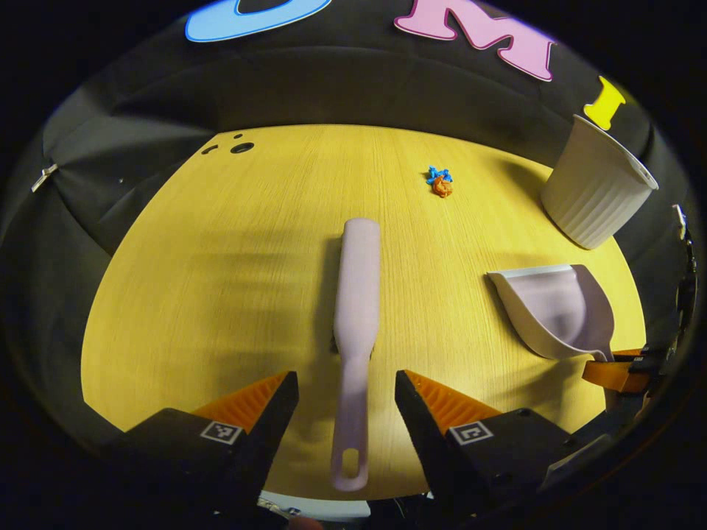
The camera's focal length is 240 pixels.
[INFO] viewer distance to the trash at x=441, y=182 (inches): 13.0
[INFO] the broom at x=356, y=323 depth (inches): 6.3
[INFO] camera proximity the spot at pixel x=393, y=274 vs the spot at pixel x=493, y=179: spot at pixel x=393, y=274
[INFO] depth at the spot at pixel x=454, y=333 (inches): 8.6
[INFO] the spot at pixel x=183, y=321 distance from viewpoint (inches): 7.9
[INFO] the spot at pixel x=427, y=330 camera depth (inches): 8.6
